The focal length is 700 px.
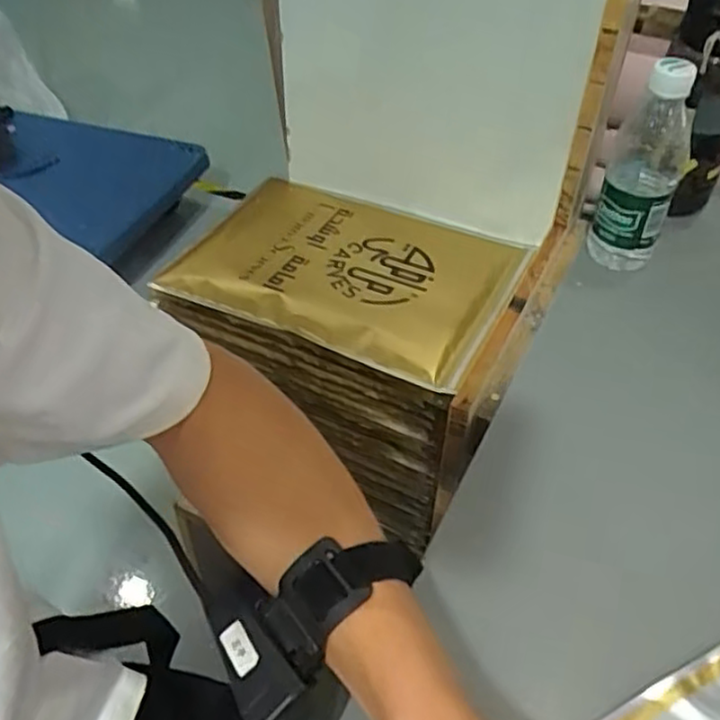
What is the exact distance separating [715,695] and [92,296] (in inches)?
14.95

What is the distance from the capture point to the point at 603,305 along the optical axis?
60.4 cm

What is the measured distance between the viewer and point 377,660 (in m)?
0.301

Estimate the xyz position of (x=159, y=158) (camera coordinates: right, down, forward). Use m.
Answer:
(-0.526, -0.529, 1.835)

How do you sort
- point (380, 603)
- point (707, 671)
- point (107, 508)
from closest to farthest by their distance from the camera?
point (380, 603) < point (707, 671) < point (107, 508)

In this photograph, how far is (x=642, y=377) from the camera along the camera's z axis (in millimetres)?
560

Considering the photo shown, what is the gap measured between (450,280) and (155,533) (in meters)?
0.637

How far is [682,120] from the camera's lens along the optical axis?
0.611 metres

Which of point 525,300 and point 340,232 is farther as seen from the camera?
point 340,232

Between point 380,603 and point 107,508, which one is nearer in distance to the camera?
point 380,603

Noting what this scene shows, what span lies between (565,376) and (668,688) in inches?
10.11

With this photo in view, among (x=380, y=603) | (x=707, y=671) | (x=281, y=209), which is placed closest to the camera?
(x=380, y=603)

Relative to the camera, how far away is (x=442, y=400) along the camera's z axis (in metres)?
0.626

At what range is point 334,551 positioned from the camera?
1.084 feet

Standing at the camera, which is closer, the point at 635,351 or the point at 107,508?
the point at 635,351

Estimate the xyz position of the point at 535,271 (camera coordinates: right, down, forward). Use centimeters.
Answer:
(15.8, -8.0, 63.1)

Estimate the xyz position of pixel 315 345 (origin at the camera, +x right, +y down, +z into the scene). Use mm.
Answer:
(-43, -14, 670)

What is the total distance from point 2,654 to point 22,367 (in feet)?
0.471

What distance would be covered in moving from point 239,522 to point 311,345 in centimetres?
33.4

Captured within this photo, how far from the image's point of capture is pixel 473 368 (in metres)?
0.546

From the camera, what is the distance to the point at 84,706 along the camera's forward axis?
43.9 centimetres

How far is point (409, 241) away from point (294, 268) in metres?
0.130

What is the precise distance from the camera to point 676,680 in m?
0.380
